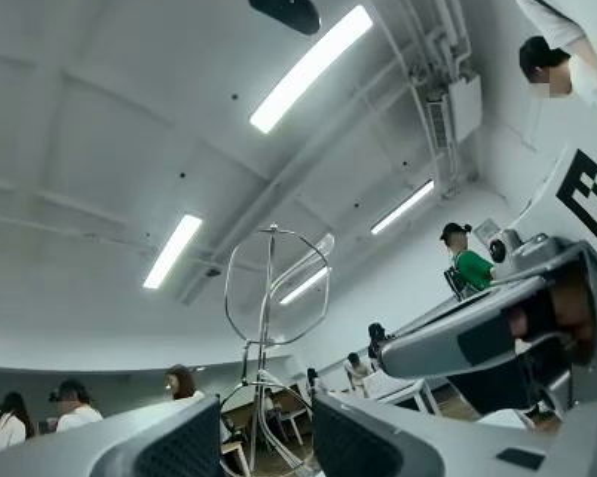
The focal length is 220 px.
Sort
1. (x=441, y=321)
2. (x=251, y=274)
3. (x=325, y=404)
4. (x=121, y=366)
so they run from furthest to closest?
(x=251, y=274)
(x=121, y=366)
(x=441, y=321)
(x=325, y=404)

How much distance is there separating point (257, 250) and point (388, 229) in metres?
2.938

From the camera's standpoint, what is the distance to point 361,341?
4.576 metres

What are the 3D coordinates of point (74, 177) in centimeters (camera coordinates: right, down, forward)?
(-249.8, -86.4, 187.4)

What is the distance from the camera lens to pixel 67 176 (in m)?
1.808

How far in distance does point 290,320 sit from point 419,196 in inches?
152.35

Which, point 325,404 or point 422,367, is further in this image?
point 422,367

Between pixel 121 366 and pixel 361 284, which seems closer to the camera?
pixel 121 366

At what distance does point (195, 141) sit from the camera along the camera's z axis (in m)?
2.374

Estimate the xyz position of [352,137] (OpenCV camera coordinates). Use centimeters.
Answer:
(77.1, -142.8, 316.2)

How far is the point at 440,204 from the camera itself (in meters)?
4.934

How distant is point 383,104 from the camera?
2810mm

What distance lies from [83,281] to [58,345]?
1.141 meters

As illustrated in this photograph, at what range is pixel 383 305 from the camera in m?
4.686

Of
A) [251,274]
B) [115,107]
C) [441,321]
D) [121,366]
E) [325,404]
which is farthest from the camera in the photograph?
[251,274]

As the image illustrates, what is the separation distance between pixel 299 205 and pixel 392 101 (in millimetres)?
1976

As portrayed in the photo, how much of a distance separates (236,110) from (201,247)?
2.071 m

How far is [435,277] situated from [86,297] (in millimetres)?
6730

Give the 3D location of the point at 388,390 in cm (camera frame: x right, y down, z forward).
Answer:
(84.5, 128.4, 165.7)

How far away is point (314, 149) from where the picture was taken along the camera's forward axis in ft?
9.968

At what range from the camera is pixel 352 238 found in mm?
4755

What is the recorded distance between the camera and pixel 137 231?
2.705 metres

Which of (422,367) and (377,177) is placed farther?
(377,177)
